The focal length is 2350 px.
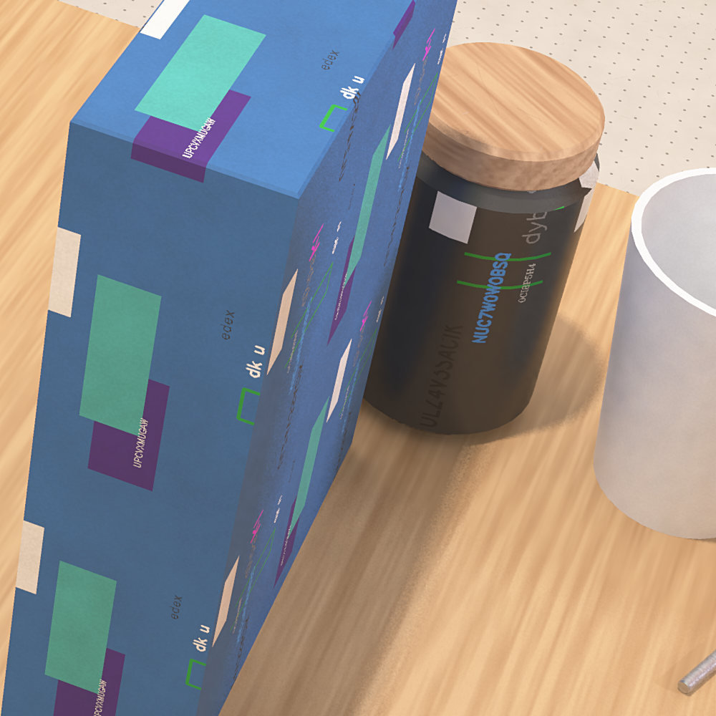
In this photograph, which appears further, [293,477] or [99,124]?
[293,477]

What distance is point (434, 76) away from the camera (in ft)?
2.194

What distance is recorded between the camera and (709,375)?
0.714 metres

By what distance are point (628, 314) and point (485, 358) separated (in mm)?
52

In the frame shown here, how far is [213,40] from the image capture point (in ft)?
1.831

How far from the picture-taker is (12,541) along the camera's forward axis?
717mm

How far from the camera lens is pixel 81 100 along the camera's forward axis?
2.930 ft

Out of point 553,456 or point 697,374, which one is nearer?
point 697,374

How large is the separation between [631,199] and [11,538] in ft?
1.008

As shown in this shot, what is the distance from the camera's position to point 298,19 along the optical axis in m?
0.571

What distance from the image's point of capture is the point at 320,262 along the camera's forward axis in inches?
22.81

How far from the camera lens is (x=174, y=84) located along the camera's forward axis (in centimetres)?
54.2

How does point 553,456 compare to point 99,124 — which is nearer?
point 99,124

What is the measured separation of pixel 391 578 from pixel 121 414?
0.181 meters

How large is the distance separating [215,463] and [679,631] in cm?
22.0

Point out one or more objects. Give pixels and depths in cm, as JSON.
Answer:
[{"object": "jar", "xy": [486, 240], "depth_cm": 72.5}]

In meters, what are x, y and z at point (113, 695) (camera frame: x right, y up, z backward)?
(-0.066, -0.092, -0.639)

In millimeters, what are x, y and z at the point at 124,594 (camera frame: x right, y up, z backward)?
(-61, -62, -613)
